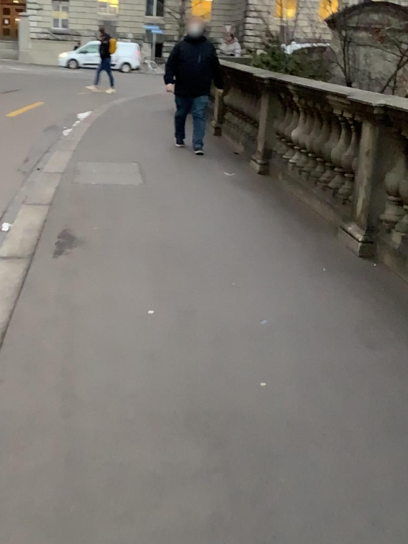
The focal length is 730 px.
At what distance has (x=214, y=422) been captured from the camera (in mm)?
2834

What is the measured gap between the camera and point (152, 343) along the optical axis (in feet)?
11.5

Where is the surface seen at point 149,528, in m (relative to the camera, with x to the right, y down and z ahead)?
(-0.17, 0.78, 2.22)

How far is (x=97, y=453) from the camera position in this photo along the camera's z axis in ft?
8.50

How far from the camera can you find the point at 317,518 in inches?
91.2

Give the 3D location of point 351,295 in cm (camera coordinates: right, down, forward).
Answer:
(85, 13, 427)

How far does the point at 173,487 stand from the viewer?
7.95ft

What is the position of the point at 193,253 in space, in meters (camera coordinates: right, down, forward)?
(-0.07, -0.12, 4.90)

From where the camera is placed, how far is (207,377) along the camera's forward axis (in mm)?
3180

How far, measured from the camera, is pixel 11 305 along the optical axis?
391 centimetres

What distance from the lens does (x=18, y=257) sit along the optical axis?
4.72 metres

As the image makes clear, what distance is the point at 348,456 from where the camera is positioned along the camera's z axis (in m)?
2.66
